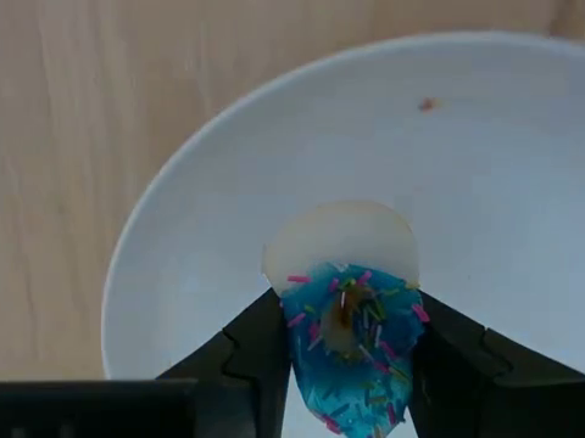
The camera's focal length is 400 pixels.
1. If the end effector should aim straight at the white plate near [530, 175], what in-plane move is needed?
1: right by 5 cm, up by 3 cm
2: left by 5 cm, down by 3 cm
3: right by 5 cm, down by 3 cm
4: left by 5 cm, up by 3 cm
1
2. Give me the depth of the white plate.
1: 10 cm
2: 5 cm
1
